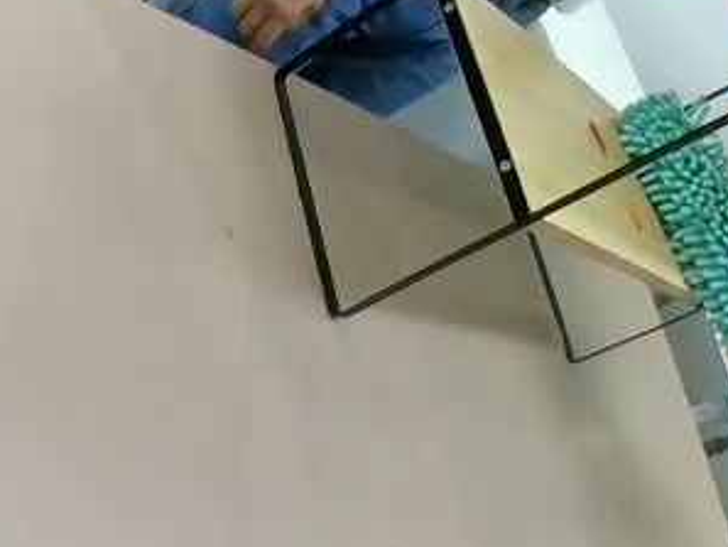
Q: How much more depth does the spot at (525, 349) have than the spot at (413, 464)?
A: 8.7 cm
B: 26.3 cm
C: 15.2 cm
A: B
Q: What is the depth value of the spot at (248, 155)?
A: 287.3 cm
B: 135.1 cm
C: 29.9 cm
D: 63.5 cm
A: D
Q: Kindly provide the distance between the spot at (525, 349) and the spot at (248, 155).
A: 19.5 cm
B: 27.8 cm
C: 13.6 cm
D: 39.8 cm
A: D
